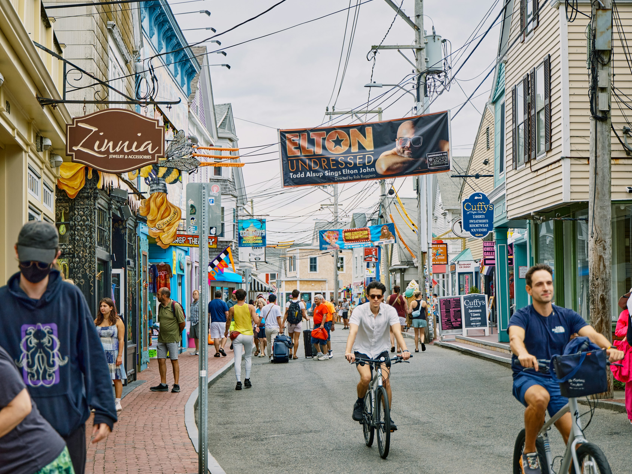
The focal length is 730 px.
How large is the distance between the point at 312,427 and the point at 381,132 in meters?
8.98

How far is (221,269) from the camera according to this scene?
28084 mm

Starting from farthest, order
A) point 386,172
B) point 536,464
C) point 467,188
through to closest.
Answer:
point 467,188, point 386,172, point 536,464

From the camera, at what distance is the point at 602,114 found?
34.7 ft

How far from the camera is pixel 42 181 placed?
10752 millimetres

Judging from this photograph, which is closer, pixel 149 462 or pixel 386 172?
pixel 149 462

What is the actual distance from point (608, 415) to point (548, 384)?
16.9 feet

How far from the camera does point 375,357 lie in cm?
843

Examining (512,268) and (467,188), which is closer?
(512,268)

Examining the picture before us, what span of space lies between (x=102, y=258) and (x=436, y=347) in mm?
12981

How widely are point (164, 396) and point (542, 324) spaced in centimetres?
850

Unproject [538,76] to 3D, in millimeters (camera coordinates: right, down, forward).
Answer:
(4670, -3379, 15393)

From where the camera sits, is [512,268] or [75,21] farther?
[512,268]

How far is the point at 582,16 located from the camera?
14.0 meters

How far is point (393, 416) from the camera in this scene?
10.2 metres

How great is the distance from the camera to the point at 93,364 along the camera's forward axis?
3.65 metres

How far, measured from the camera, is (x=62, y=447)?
3146 millimetres

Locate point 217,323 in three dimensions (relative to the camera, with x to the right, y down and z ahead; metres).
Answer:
(-2.59, 2.26, 19.18)

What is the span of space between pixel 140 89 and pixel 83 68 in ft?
17.9

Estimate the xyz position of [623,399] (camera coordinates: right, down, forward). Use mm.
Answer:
(4432, 2348, 10580)

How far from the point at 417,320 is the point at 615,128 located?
388 inches

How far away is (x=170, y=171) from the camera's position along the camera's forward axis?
13.6m

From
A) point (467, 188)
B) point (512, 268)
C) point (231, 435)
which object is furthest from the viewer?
point (467, 188)
